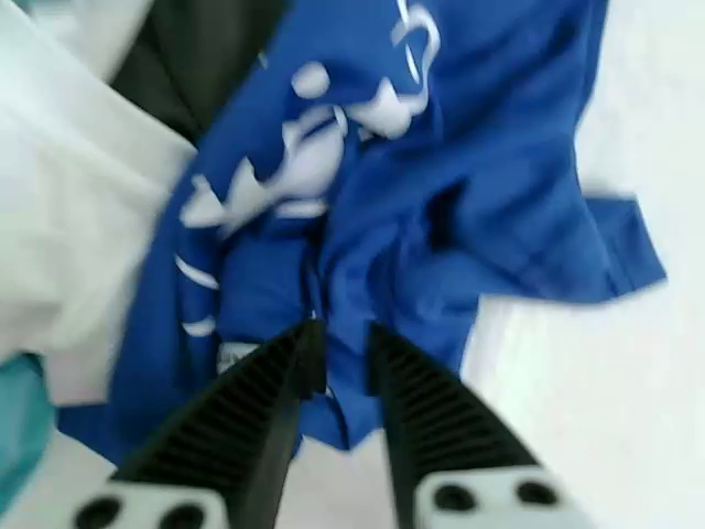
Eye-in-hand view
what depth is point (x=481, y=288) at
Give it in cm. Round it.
16 centimeters
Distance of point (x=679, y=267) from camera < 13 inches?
yes
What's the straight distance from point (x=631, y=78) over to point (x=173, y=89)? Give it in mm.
154 millimeters
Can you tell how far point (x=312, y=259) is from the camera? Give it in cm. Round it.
17 centimeters
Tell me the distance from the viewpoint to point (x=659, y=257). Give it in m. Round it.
0.17 meters
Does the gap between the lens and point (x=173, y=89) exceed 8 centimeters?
yes
